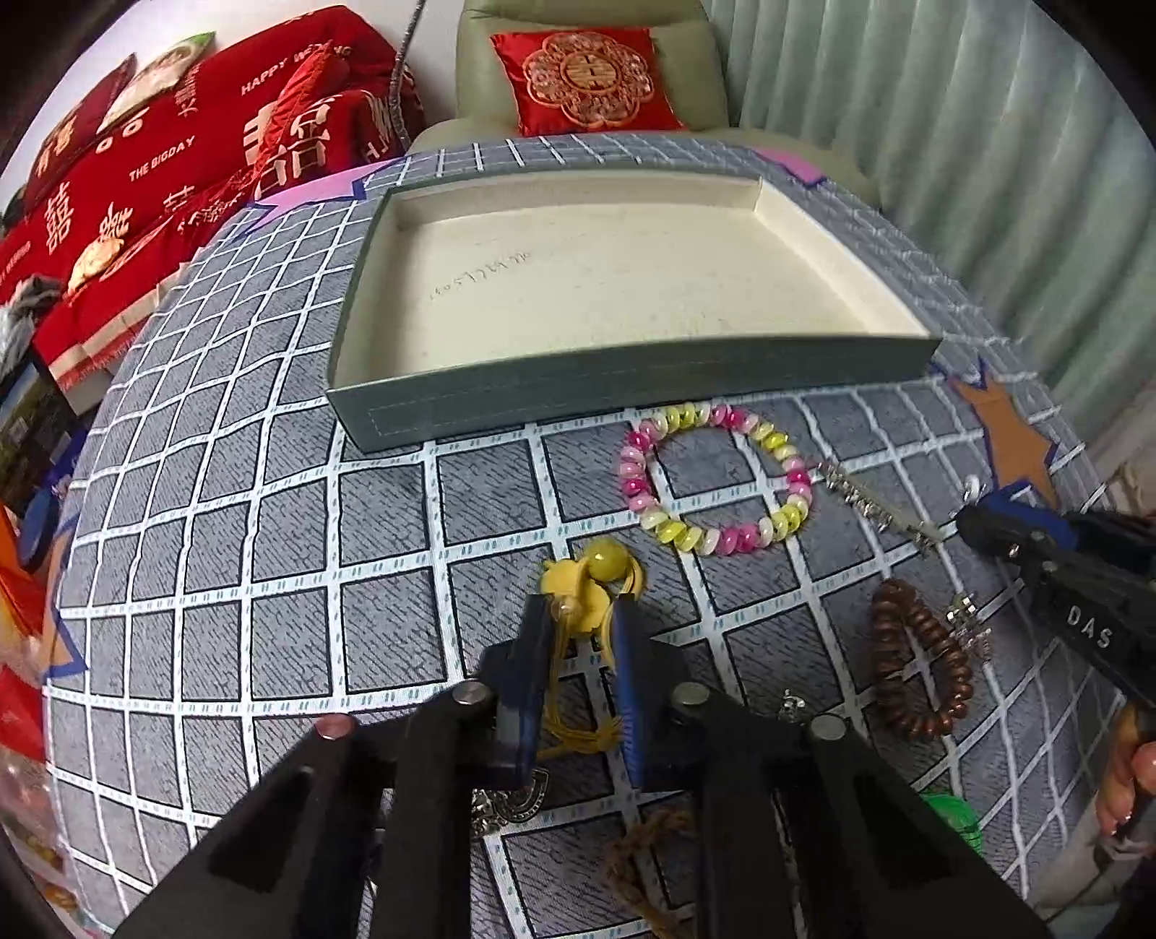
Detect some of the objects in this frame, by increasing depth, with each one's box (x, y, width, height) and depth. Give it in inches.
- brown coiled hair tie: [871, 579, 103, 161]; 5.0 in
- colorful beaded bracelet: [617, 402, 195, 153]; 6.2 in
- shallow gray box: [327, 167, 611, 286]; 8.1 in

